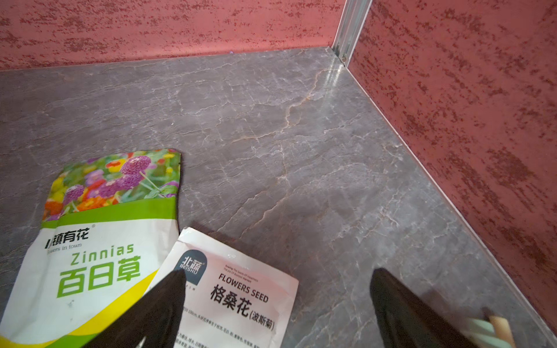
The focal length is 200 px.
the white bag located at (238,297) lateral side relative to the gripper: Left.
distance from fingertips to the flower-print bag located at (99,241): 16.9 cm.
the white bag located at (238,297) forward distance from tips along the gripper's axis: 3.3 cm.
up-down alignment to the white bag located at (238,297), tool frame: 6.4 cm down.
